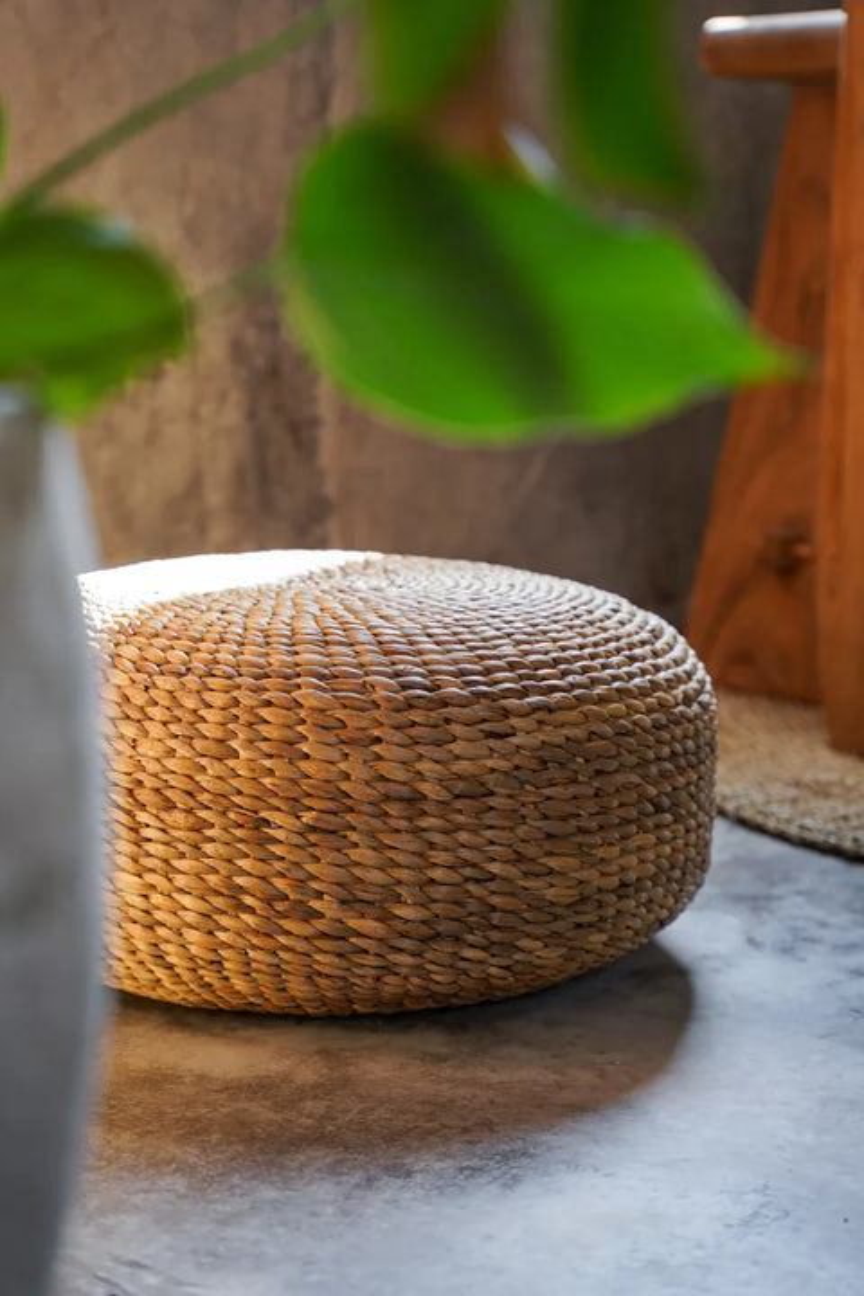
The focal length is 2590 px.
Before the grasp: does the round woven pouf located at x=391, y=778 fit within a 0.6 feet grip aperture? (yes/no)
no
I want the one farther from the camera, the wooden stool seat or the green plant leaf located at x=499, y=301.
the wooden stool seat
